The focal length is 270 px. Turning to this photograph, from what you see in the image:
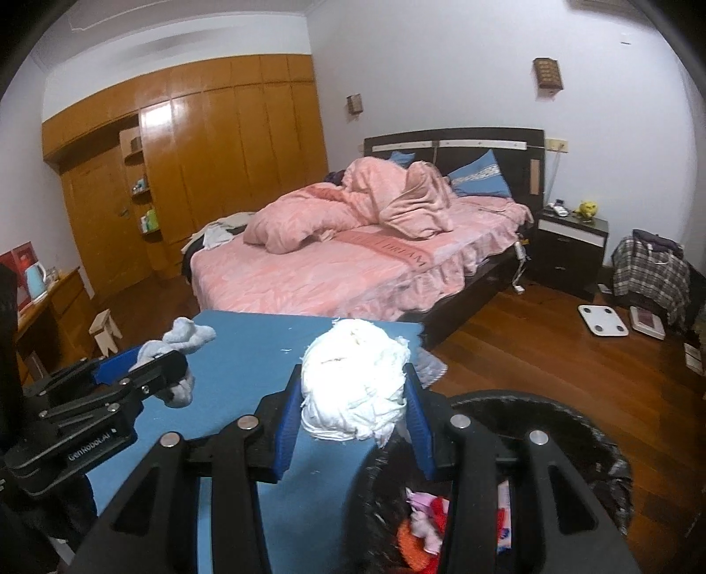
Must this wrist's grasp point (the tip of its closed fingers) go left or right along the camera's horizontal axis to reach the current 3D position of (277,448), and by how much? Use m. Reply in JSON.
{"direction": "left", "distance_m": 0.023}

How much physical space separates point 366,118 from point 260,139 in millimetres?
1300

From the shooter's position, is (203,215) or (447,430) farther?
(203,215)

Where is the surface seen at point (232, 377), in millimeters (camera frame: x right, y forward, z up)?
(-216, 439, -135)

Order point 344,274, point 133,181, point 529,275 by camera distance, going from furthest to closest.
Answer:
point 133,181
point 529,275
point 344,274

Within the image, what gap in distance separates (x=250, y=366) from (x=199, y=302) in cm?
115.5

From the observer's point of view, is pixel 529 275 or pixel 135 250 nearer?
pixel 529 275

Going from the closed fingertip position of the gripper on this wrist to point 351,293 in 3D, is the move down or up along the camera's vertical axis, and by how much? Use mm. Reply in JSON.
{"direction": "up", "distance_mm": 62}

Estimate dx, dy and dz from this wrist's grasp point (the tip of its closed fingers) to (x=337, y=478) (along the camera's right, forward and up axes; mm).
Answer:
(-19, 136, -166)

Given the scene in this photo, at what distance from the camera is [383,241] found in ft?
3.655

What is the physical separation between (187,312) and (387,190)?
69.93 inches

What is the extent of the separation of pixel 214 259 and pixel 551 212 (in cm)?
201.0

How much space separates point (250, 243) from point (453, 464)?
1.499 metres

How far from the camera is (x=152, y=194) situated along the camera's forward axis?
2196 millimetres

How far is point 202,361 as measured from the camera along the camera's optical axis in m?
0.489

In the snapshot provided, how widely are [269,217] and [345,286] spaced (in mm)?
585

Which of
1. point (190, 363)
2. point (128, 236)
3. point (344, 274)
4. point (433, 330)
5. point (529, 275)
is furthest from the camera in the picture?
point (128, 236)

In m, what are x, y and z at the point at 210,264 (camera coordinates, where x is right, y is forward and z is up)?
(-0.703, 1.201, 0.186)

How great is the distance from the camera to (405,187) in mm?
1096

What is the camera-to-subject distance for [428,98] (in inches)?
73.81

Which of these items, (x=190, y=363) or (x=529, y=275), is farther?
(x=529, y=275)

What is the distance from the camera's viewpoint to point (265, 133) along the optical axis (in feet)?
9.053

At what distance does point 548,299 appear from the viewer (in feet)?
4.388

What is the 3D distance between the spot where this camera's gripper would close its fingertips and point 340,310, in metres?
0.659

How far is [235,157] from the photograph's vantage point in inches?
104.58

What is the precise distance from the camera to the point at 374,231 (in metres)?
1.245

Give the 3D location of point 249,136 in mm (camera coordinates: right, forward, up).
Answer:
(-1242, 2658, 1988)
